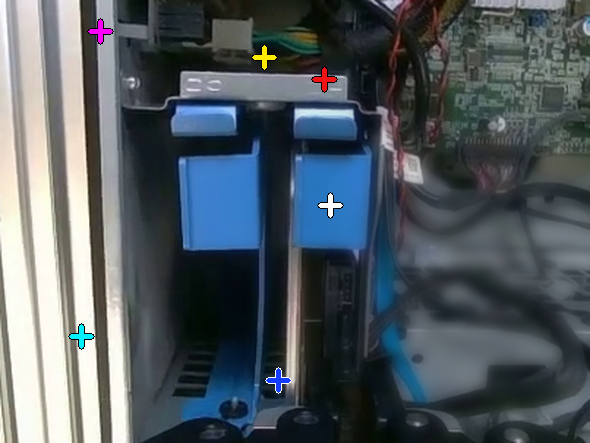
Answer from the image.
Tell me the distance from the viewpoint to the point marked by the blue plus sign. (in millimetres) 208 mm
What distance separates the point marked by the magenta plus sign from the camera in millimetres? 138 mm
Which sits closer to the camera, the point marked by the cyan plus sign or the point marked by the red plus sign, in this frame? The point marked by the red plus sign
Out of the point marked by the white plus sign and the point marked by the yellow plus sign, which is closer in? The point marked by the white plus sign
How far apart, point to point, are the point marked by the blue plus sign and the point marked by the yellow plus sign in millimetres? 122 mm
